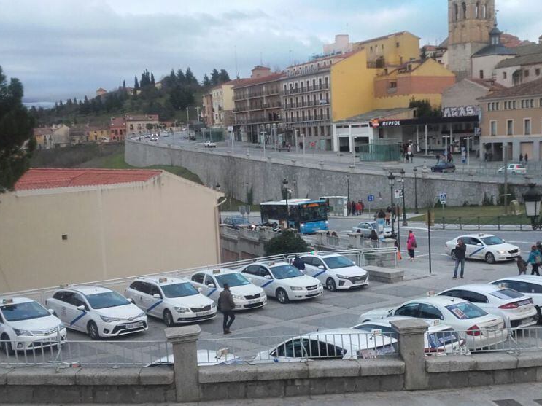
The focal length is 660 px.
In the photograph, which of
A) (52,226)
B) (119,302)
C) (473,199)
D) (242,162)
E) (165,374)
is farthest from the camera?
(242,162)

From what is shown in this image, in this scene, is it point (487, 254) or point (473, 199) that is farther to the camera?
point (473, 199)

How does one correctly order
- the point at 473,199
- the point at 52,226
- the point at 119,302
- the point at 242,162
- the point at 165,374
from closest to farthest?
the point at 165,374 → the point at 119,302 → the point at 52,226 → the point at 473,199 → the point at 242,162

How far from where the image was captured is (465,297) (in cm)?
1691

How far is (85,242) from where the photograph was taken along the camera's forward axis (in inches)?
1086

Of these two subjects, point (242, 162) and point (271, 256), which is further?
point (242, 162)

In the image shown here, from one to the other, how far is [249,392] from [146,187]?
21.0 m

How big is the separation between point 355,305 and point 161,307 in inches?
247

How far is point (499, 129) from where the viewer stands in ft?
221

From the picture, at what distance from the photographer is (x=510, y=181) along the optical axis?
4722cm

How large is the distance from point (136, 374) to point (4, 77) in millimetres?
15541

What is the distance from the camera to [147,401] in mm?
8939

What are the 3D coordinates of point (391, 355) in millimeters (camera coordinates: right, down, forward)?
(1758, 2228, 9718)

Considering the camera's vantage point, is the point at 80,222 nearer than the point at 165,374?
No

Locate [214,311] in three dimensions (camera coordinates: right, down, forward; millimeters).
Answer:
(-1654, 3200, 19556)

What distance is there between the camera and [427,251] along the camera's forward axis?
33.7m

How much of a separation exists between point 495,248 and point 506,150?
4189 cm

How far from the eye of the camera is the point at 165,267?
30.0 metres

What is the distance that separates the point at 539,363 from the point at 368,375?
9.29ft

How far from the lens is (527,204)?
14.1m

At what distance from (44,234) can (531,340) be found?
20.6 metres

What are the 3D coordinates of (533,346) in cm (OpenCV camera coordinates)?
(423, 231, 1072)

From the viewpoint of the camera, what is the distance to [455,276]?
25.3 metres
